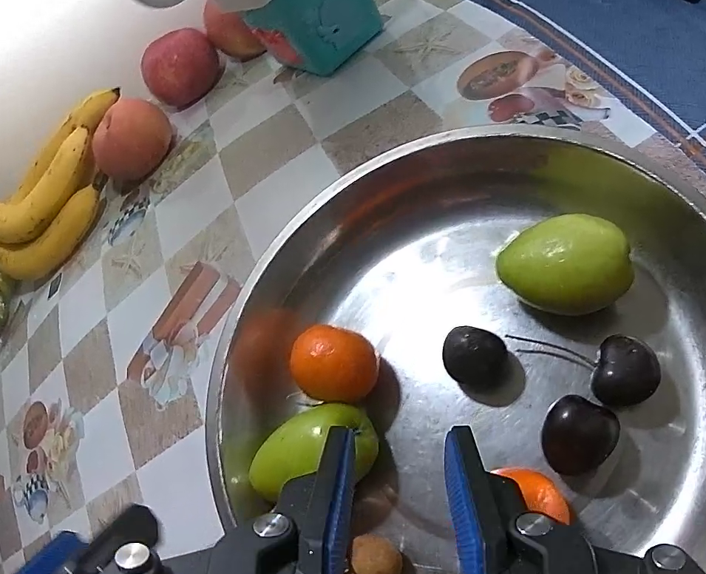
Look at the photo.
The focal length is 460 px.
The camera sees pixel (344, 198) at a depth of 0.212 m.
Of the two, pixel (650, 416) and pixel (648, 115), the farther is pixel (648, 115).
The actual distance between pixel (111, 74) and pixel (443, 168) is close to 0.389 m.
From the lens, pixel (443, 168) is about 0.203 m away.
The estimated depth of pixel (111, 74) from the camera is 0.390 m.
